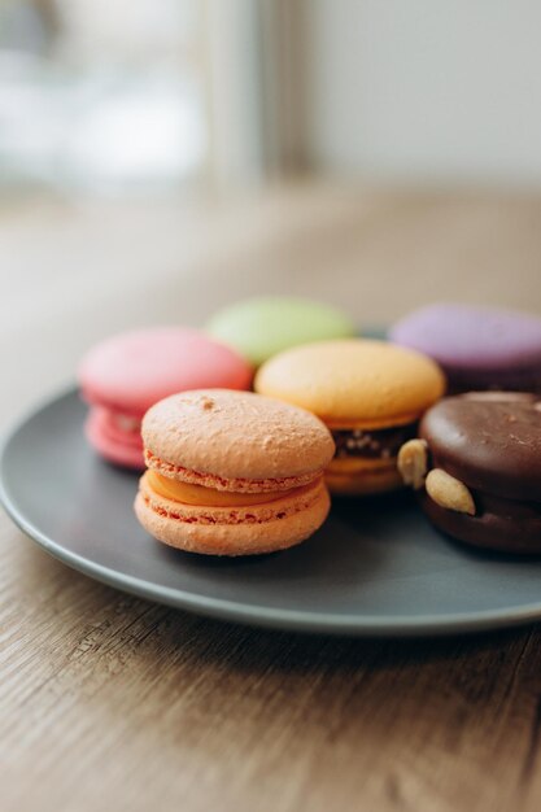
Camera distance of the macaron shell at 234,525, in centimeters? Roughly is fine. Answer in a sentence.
Seen from the camera, the macaron shell at 234,525 lies at a depth of 29 cm.
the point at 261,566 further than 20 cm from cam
yes
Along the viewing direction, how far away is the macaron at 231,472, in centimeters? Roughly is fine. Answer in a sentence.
The distance from the camera to the macaron at 231,472 is 29 cm.
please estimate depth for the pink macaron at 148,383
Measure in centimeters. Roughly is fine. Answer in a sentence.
Along the camera's viewing axis, the pink macaron at 148,383 is 34 cm out.
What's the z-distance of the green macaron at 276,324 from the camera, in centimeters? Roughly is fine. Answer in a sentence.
Looking through the camera, the green macaron at 276,324 is about 40 cm away.
